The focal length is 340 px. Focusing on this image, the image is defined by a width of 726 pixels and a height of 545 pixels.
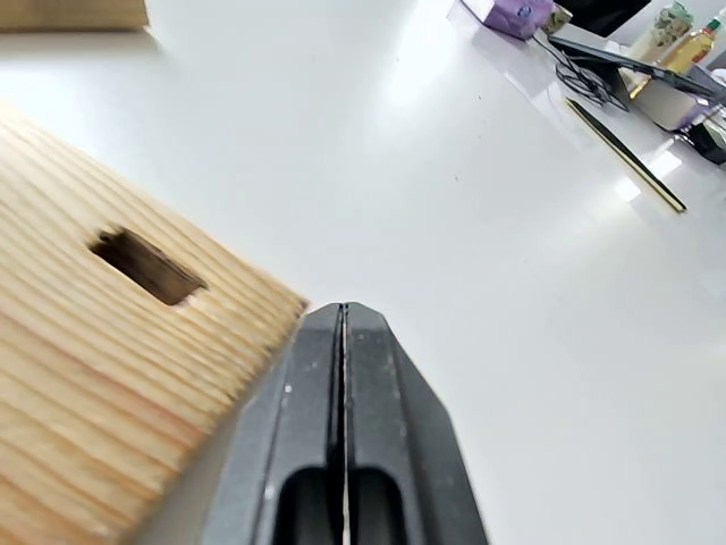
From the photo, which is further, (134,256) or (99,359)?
(134,256)

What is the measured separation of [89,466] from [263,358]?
4.3 cm

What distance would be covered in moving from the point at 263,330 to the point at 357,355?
0.04 meters

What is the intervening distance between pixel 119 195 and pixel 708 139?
0.95m

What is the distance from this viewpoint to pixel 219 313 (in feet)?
0.32

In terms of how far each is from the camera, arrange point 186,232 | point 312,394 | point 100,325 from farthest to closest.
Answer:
point 186,232, point 100,325, point 312,394

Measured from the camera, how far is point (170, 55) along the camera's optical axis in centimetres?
20.2

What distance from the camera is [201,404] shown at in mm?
83

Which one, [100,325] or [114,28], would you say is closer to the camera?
[100,325]

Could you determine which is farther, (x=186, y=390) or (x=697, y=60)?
(x=697, y=60)

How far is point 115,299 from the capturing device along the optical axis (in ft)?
0.29

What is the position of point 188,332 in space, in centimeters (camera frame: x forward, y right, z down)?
(9.1, -4.3, 1.1)

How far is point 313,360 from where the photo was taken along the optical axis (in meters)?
0.07

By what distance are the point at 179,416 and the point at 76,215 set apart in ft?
0.21

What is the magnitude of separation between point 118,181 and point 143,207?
1.2 centimetres

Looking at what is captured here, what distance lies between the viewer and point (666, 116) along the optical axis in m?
0.61

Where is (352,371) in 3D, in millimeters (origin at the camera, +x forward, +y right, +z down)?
(67, 0, 16)

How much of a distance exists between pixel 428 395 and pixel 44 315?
8.9 cm

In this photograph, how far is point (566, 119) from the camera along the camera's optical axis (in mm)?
437

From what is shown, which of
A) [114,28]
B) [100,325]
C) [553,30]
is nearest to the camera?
[100,325]

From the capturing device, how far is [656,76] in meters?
0.56

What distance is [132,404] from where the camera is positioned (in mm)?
79

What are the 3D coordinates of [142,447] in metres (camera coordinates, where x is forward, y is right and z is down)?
(0.077, -0.047, 0.035)
